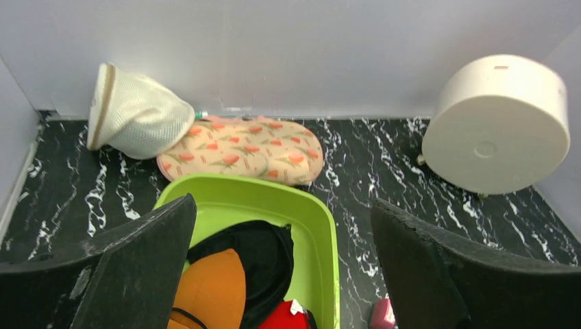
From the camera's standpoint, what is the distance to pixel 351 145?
2.312ft

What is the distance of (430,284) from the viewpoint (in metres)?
0.086

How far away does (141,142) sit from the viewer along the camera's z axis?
0.516 m

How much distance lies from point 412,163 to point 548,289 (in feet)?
2.323

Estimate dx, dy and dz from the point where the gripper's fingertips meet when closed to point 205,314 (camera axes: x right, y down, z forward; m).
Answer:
(-0.100, 0.171, 0.230)

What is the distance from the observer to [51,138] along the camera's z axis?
55.9cm

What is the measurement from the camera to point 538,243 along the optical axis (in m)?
0.627

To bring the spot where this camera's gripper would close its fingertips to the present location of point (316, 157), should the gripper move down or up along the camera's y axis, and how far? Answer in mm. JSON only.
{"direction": "up", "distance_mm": 37}

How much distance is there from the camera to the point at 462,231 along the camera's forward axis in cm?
61.0

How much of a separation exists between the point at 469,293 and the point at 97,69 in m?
0.667

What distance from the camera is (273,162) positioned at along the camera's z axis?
0.545m

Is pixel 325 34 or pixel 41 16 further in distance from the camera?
pixel 325 34

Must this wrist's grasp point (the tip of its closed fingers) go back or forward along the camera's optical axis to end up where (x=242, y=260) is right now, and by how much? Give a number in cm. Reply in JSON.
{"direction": "forward", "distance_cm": 29.5}

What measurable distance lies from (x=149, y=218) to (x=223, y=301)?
1.058 feet

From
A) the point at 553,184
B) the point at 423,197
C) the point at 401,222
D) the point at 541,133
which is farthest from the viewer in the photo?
the point at 553,184

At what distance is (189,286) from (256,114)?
0.431 m

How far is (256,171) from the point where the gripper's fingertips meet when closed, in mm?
393

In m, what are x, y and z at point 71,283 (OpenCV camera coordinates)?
(-0.048, 0.026, 0.065)

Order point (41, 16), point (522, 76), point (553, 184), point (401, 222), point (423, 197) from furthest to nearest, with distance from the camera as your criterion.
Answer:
1. point (553, 184)
2. point (423, 197)
3. point (522, 76)
4. point (41, 16)
5. point (401, 222)

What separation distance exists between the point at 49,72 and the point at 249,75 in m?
0.373

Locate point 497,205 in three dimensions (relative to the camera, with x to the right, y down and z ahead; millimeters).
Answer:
(489, 89, 674)

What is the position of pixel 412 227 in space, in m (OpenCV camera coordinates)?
(0.043, 0.020, 0.100)

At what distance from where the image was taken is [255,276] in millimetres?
425

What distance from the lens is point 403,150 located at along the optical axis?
2.391 ft

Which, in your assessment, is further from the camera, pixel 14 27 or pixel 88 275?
pixel 14 27

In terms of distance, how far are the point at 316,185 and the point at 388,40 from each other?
354mm

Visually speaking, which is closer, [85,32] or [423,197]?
[85,32]
